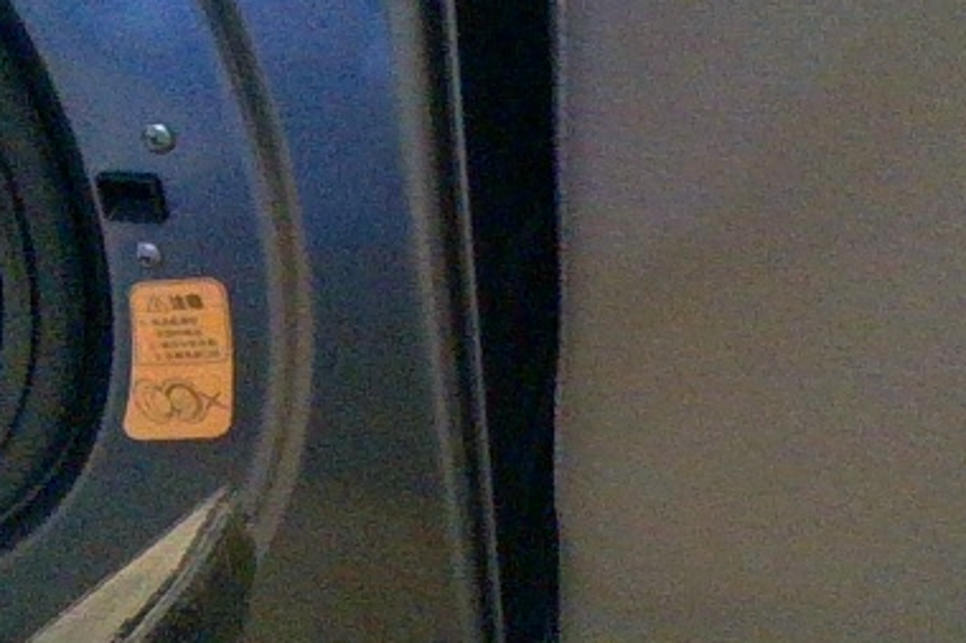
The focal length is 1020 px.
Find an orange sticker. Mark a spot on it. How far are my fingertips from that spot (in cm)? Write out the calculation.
Where the fingertips would meet: at (642, 503), depth ≈ 10.0 cm
Orange sticker: at (176, 359), depth ≈ 28.5 cm
Forward = object depth - fingertip depth = 28.5 - 10.0 = 18.5 cm
Right of the fingertips ≈ -11.7 cm
Down from the fingertips ≈ 0.1 cm
Straight-line distance = sqrt(forward^2 + right^2 + down^2) = sqrt(18.5^2 + (-11.7)^2 + 0.1^2) = 21.9 cm
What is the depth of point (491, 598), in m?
0.33
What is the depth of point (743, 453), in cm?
30.3
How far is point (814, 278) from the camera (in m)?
0.27
